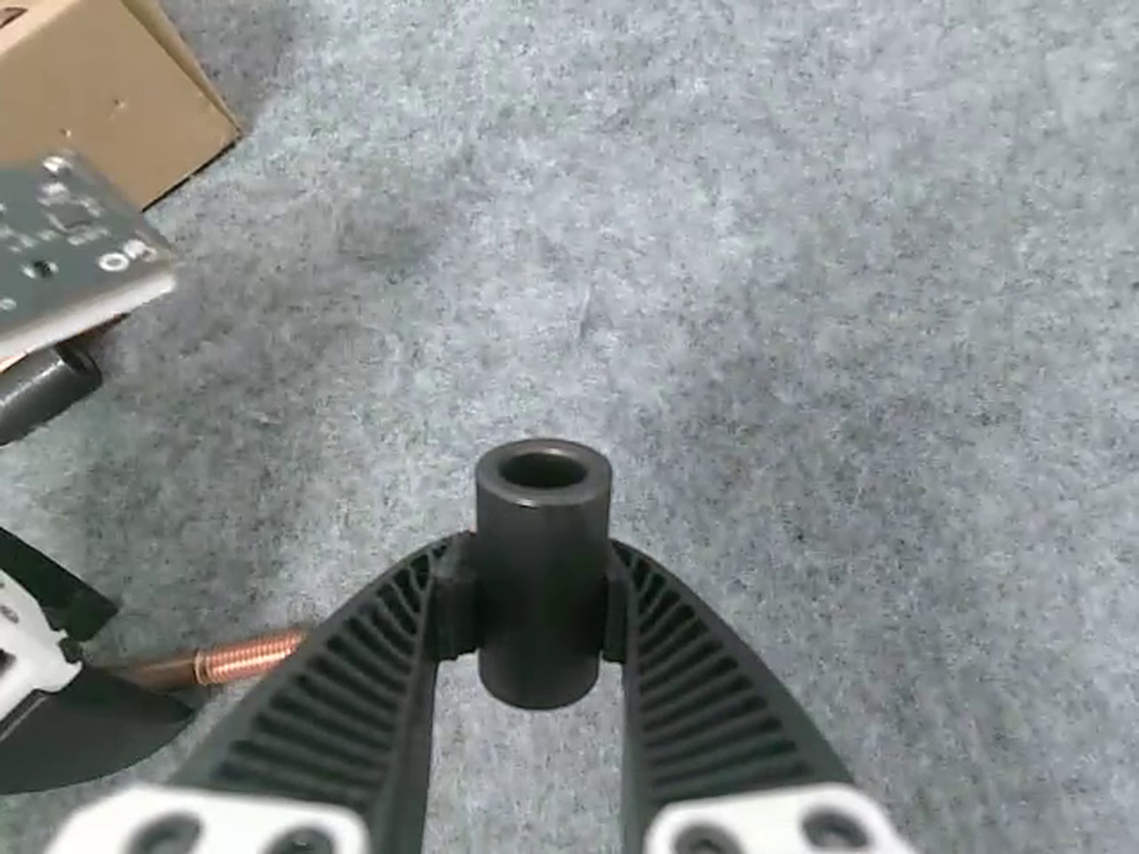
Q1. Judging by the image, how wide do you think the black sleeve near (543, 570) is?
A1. It measures about 1.9 cm.

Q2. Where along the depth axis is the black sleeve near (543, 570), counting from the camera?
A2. I'd say 11.3 cm.

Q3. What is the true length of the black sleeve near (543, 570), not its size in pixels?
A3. 4.2 cm, roughly.

